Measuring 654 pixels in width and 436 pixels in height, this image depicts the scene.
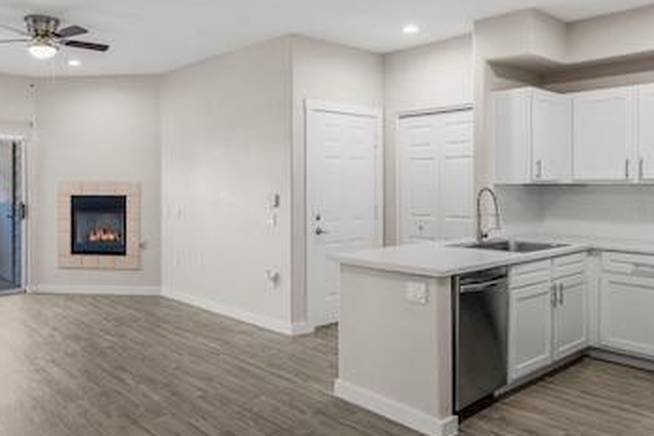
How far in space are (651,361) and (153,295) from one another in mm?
5020

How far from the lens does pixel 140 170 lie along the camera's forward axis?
22.5 feet

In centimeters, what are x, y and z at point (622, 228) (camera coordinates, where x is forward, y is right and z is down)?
(518, 246, 7)

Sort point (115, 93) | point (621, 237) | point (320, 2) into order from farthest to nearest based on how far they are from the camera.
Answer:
point (115, 93) > point (621, 237) > point (320, 2)

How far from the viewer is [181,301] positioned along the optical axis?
652cm

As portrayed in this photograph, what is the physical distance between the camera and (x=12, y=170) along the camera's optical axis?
6.91 m

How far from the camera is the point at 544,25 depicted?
15.6 ft

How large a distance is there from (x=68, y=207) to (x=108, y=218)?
20.0 inches

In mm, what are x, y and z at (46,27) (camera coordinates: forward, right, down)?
(4278, -2322, -1572)

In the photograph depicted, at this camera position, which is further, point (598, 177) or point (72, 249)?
point (72, 249)

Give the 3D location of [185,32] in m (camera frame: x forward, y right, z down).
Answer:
(4.98, -1.33, -1.72)

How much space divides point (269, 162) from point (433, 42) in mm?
2012

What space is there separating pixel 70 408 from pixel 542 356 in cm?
318

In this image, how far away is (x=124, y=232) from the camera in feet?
22.6

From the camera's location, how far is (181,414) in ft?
11.1

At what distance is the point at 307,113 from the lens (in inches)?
209

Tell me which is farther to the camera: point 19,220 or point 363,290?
point 19,220

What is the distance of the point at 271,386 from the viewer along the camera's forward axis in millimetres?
3940

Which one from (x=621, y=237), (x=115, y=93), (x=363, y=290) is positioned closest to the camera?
(x=363, y=290)

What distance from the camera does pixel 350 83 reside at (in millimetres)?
5762

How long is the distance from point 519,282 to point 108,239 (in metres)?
5.05

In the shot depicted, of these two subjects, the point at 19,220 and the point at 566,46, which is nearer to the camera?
the point at 566,46

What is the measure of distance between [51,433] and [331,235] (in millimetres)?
3181
